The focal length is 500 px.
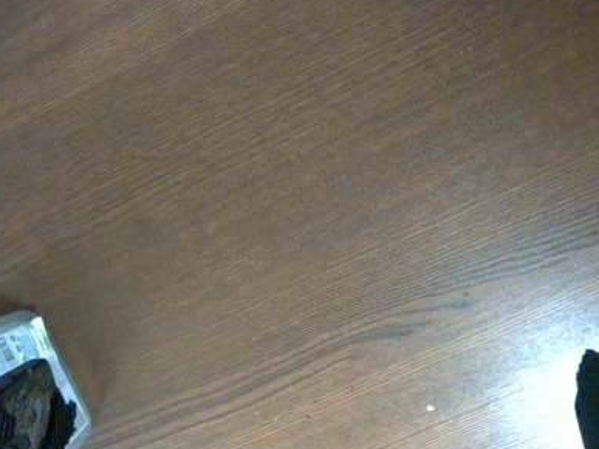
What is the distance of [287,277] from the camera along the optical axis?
1.255 ft

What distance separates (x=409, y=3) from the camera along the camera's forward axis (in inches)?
14.25

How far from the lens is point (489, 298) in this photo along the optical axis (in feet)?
1.23

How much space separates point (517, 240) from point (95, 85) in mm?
339

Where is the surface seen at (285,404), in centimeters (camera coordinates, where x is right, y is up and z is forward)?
(-1.1, -13.8, 39.1)

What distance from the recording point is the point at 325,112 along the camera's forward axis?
37.1 cm

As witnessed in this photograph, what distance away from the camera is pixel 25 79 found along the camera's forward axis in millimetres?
382

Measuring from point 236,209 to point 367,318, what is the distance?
0.421 feet

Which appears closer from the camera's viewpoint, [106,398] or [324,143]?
[324,143]

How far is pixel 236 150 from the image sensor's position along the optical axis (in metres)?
0.38

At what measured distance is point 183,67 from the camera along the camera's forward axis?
0.37 metres

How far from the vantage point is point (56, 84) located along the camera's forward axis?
381mm

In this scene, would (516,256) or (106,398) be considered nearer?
(516,256)

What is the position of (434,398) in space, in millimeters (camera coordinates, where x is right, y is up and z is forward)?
(102, -131, 384)

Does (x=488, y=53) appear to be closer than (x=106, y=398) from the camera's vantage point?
Yes

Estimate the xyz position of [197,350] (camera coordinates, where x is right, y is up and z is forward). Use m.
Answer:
(-0.079, -0.097, 0.391)

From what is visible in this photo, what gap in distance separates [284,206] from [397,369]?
0.15 meters

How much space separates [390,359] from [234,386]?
0.12 metres

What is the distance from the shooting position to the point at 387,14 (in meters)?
0.36

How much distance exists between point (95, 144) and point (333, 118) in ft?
0.60

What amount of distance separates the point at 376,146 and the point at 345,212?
5.4cm
